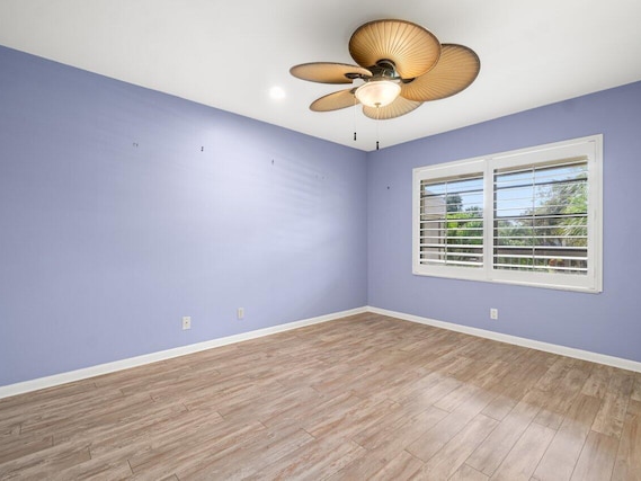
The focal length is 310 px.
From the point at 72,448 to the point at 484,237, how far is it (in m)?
4.25

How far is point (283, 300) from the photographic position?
13.6 feet

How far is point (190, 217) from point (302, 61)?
6.18 feet

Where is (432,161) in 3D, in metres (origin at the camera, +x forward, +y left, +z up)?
(4.45, -1.56, 1.10)

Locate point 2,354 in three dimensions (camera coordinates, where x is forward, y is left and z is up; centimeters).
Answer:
(232, 242, -87)

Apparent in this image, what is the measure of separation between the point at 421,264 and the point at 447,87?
288 centimetres

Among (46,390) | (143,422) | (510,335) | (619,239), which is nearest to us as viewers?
(143,422)

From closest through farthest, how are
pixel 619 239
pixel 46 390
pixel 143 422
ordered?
1. pixel 143 422
2. pixel 46 390
3. pixel 619 239

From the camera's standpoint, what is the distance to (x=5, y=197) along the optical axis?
7.69 feet

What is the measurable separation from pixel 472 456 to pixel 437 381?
939 mm

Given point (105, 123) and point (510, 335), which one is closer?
point (105, 123)

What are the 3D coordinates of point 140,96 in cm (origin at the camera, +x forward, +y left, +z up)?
(298, 174, 139)

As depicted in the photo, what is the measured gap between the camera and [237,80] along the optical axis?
287 centimetres

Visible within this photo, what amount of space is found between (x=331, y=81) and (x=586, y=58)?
6.91 ft

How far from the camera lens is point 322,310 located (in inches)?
183

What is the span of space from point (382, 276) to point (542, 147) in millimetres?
2673

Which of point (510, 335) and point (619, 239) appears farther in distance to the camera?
point (510, 335)

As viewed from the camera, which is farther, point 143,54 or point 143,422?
point 143,54

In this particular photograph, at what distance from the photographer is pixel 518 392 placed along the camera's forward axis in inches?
100

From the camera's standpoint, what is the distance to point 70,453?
1.75 m

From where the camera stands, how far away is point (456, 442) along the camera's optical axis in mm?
1922

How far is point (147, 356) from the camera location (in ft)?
9.83

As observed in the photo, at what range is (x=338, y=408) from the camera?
228 centimetres
